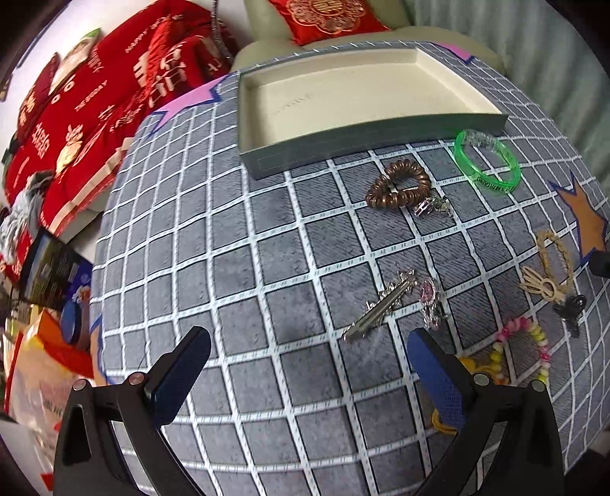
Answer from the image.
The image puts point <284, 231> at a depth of 177mm.
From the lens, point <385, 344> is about 135mm away.
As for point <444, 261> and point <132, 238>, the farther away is point <132, 238>.
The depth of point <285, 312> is 154mm.
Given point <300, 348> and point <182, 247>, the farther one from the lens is point <182, 247>.
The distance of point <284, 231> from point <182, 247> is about 97mm.
